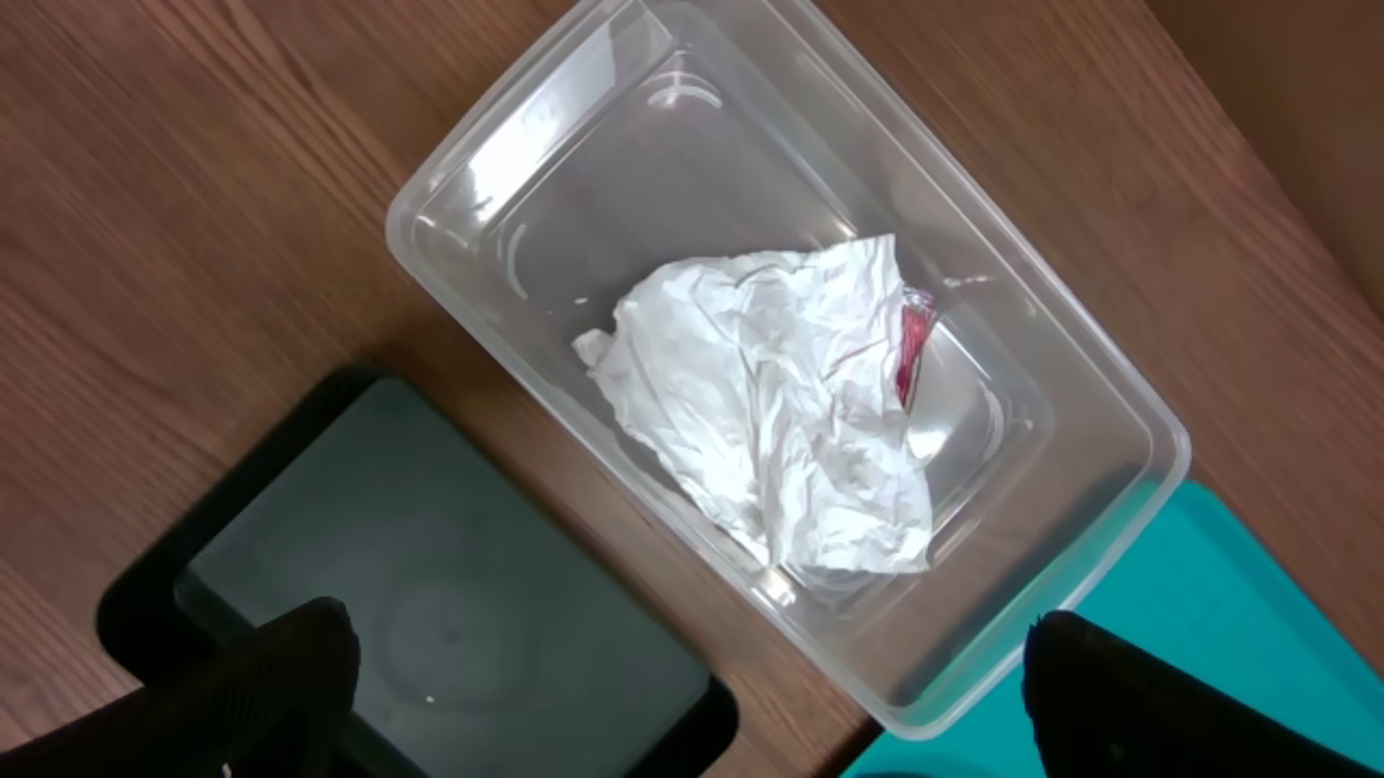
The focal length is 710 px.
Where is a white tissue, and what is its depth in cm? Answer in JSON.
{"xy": [747, 364], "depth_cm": 34.3}
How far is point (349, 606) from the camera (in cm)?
37.0
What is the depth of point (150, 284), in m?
0.35
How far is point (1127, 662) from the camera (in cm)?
7.6
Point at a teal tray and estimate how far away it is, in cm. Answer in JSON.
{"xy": [1199, 597], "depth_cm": 42.9}
